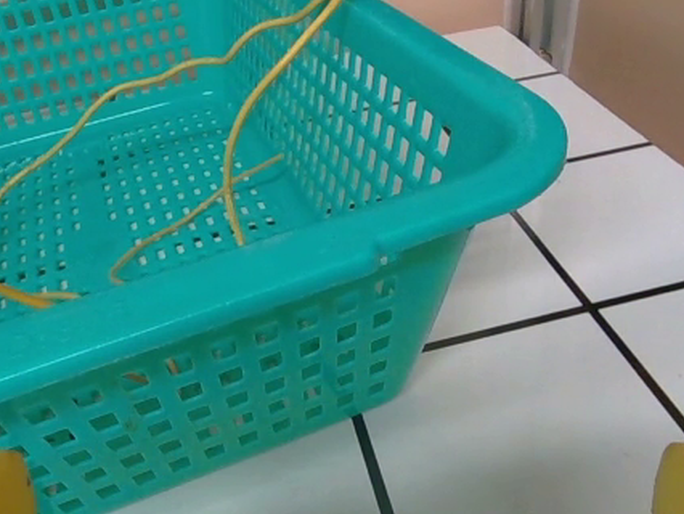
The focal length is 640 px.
Projected onto the approach axis, the distance from the fingertips to the teal basket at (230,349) comes to 0.055 m.
Relative to the jaws, the side-to-side position of the teal basket is 0.025 m left.
